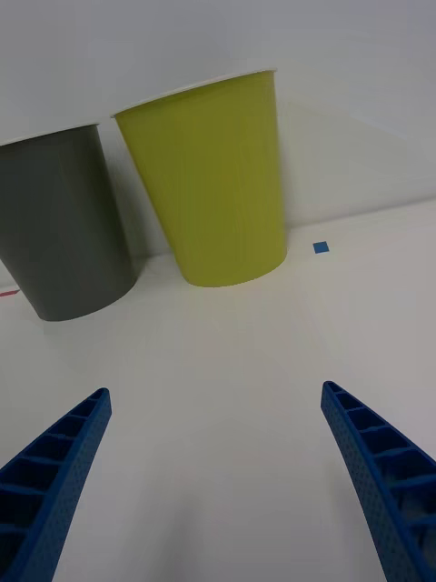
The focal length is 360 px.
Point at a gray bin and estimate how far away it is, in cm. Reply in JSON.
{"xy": [64, 226], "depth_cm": 44.0}
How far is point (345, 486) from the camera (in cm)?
20.3
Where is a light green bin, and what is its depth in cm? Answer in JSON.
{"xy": [213, 182], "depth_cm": 40.5}
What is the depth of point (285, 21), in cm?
46.8
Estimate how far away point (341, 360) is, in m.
0.295
